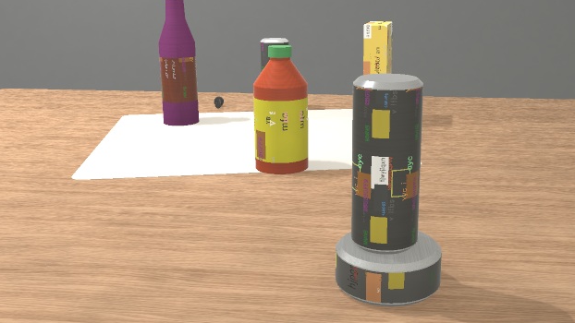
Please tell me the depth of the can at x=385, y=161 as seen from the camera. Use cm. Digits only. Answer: 46.2
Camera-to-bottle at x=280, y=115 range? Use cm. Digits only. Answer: 78.7
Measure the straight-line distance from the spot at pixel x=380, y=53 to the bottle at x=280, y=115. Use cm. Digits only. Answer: 30.5
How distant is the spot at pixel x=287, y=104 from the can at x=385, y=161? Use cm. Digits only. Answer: 33.8
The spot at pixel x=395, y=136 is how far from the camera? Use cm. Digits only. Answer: 45.6
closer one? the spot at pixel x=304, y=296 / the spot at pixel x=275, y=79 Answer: spot at pixel x=304, y=296
